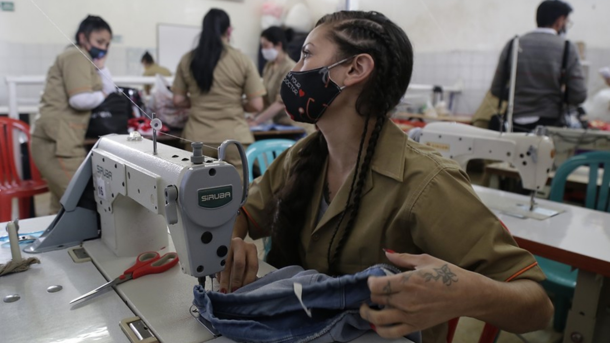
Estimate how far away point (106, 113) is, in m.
3.121
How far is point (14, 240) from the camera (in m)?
1.192
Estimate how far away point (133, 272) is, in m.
1.155
